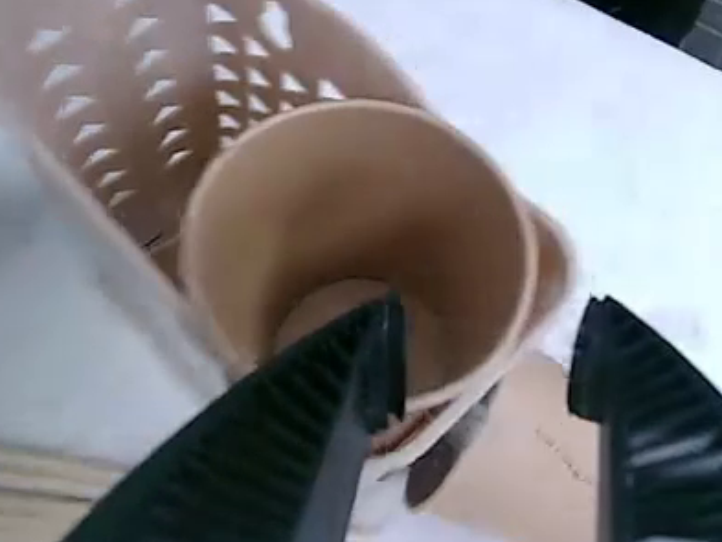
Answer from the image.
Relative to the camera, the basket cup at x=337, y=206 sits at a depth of 0.215 m.
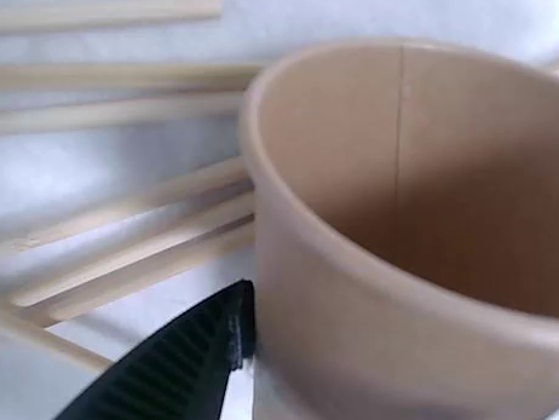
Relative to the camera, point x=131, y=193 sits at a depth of 0.136 m.
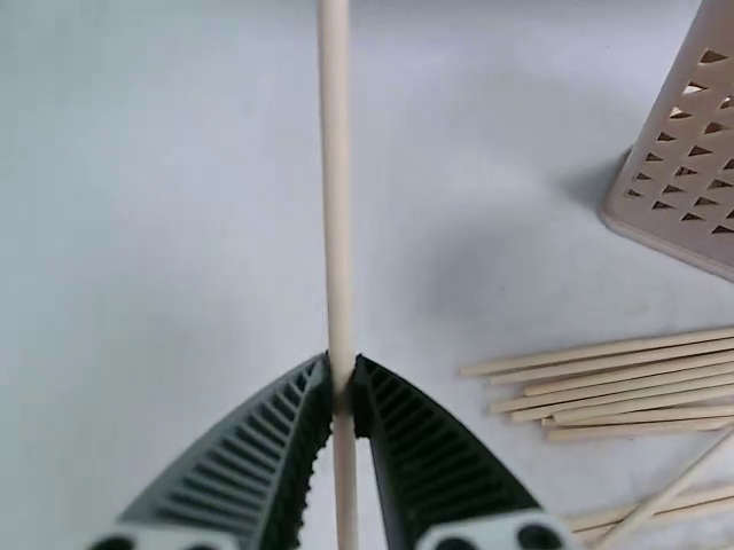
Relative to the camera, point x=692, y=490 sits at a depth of 0.246 m.
